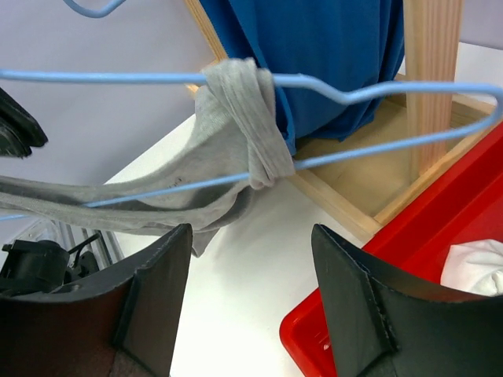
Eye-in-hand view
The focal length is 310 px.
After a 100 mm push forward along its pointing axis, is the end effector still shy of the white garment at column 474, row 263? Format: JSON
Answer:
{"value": false}
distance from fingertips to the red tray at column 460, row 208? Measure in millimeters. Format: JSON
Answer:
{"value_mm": 328}
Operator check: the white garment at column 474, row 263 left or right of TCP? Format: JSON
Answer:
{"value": "right"}
